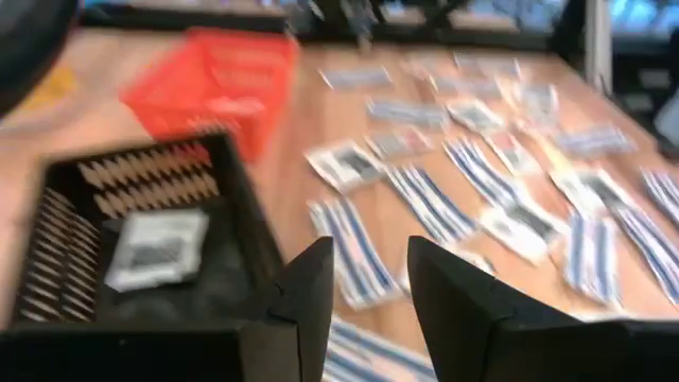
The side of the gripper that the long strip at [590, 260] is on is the right.
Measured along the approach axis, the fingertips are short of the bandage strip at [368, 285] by 9.0 cm.
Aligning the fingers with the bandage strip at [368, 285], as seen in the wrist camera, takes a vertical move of 7.5 cm down.
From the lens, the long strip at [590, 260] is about 24.5 cm away.
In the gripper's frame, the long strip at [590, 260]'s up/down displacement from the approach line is 7.3 cm down.
